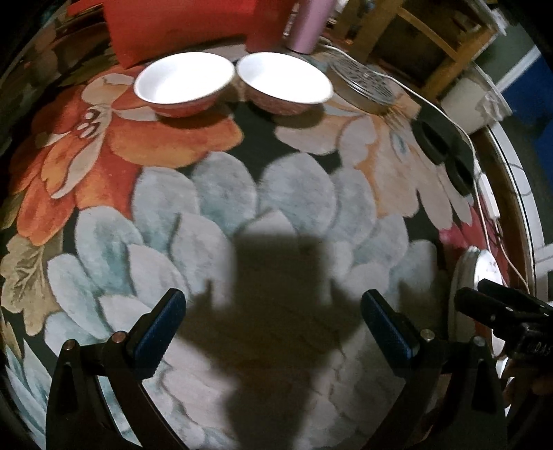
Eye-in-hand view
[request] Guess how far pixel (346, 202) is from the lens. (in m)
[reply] It's about 0.223 m away.
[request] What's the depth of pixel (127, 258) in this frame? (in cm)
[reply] Pixel (127, 258) sits about 15.0 cm away.
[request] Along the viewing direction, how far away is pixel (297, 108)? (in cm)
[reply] That's 20.2 cm.
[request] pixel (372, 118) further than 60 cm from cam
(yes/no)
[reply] no
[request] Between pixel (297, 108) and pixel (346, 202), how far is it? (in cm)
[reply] Estimated: 11.7 cm.
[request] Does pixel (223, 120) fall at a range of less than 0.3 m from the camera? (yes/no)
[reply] yes
